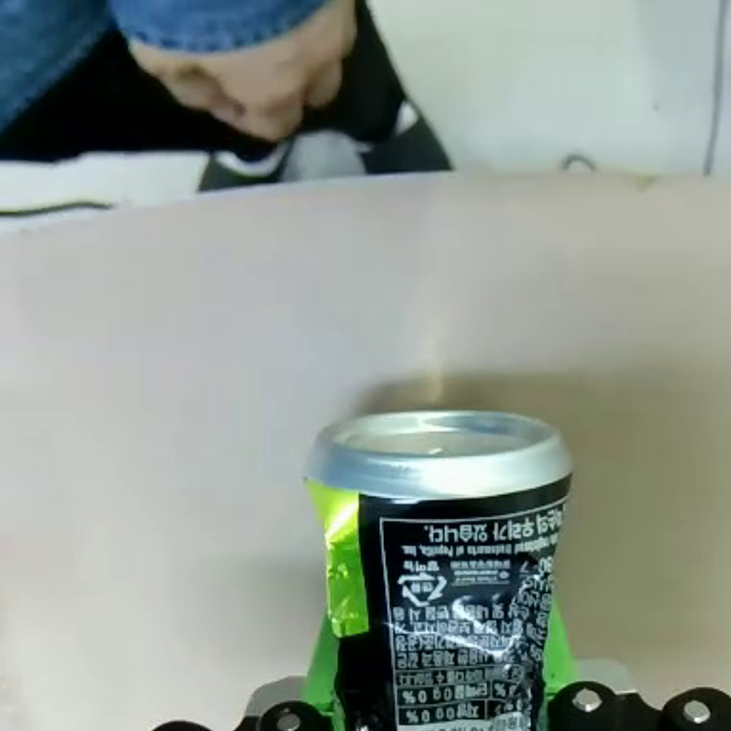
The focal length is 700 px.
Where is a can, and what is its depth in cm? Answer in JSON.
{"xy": [441, 504], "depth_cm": 10.8}
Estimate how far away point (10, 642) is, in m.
0.194
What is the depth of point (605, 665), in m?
0.122
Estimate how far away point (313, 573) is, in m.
0.173
